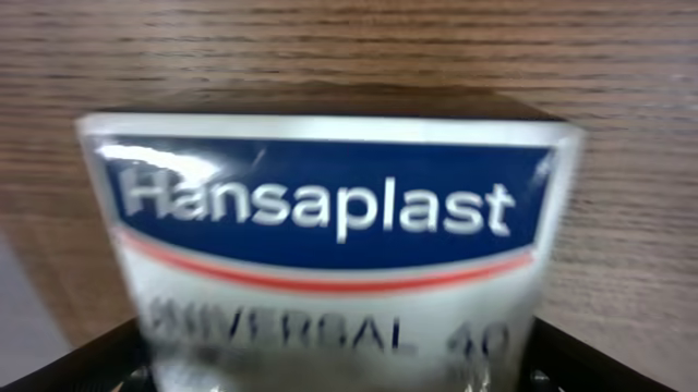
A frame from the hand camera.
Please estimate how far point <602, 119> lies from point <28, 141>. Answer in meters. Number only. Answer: 0.155
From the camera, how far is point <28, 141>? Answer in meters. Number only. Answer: 0.103
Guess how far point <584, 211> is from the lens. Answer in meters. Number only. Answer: 0.093
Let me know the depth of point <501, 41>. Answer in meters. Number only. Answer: 0.079
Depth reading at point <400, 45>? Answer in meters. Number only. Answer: 0.082
